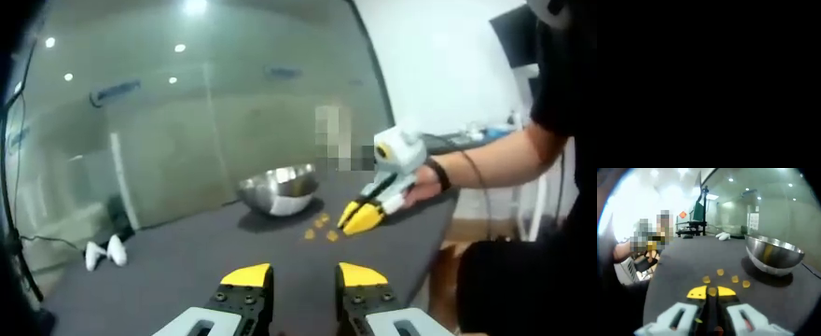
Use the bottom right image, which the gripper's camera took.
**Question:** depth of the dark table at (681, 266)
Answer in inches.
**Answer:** 7.7 in

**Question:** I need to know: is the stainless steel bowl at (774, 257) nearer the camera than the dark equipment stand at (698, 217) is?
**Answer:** Yep

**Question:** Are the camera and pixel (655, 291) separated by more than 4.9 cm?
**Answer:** Yep

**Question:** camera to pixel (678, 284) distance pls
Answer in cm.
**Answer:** 13.1 cm

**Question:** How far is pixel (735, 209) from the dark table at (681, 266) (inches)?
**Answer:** 35.2 in

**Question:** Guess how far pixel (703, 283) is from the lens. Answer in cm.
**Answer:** 13.9 cm

